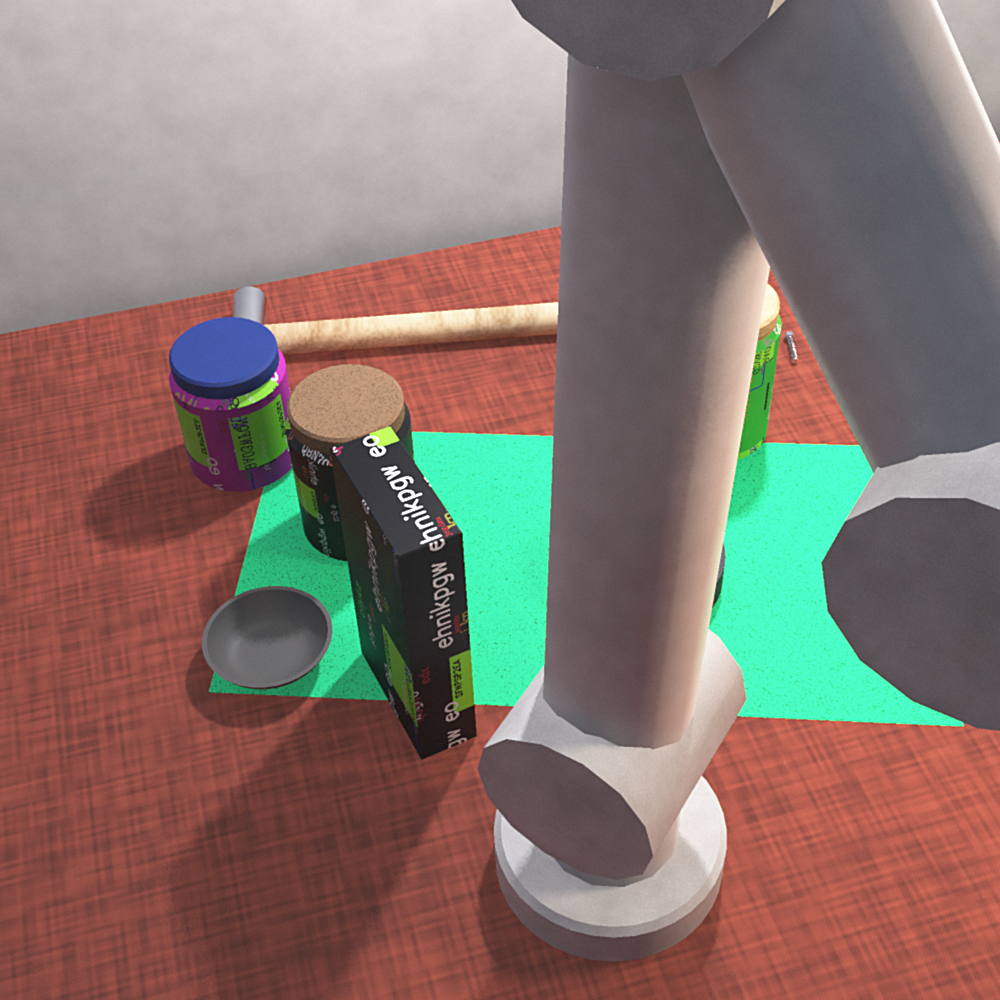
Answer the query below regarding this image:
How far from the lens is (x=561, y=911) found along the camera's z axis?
77.3 centimetres

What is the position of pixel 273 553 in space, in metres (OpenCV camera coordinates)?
(-0.157, 0.037, 1.008)

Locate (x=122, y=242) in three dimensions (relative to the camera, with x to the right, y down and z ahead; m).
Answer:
(-0.367, -0.250, 1.407)

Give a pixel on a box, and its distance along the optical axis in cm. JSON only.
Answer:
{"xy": [407, 589], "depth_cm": 77.2}

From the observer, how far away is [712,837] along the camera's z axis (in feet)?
2.629

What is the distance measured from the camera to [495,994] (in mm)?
778

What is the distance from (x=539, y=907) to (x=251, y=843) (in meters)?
0.182

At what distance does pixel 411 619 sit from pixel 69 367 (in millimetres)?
500

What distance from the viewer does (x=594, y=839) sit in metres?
0.715

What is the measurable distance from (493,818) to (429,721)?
68 millimetres

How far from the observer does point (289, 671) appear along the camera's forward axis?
930 millimetres

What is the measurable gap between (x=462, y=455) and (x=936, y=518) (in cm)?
66.2

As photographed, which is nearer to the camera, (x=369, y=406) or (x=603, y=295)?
(x=603, y=295)

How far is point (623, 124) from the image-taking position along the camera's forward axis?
0.449 metres

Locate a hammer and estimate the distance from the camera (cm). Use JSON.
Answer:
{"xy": [399, 326], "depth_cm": 114.3}

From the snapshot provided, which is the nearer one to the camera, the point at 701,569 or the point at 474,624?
the point at 701,569

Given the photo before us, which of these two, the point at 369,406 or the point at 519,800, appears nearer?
the point at 519,800

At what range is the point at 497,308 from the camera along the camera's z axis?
1.152 m

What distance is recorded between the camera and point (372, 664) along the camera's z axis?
3.024 ft
